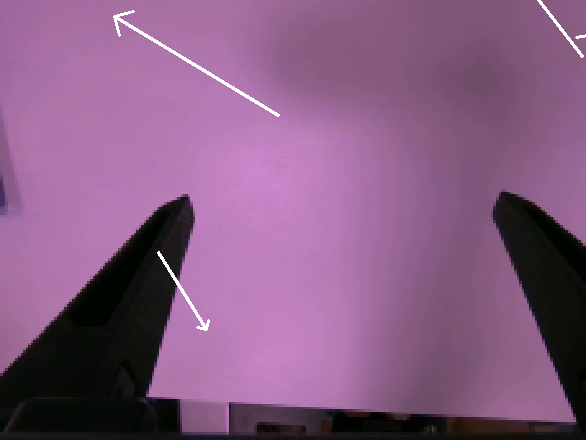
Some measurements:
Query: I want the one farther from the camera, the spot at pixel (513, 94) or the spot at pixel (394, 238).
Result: spot at pixel (394, 238)
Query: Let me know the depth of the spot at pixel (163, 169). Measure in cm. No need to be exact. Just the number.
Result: 24
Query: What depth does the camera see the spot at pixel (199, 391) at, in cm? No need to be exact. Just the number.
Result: 32
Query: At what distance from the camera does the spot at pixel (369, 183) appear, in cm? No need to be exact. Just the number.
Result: 24
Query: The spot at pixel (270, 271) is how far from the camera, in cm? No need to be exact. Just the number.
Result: 27
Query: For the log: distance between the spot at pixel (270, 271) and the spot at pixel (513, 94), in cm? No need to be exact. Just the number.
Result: 18
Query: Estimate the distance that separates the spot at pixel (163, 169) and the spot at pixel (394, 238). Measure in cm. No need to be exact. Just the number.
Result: 15
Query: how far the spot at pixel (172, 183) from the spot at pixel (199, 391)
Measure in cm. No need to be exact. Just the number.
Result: 17
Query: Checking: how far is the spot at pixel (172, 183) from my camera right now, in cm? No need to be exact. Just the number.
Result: 25
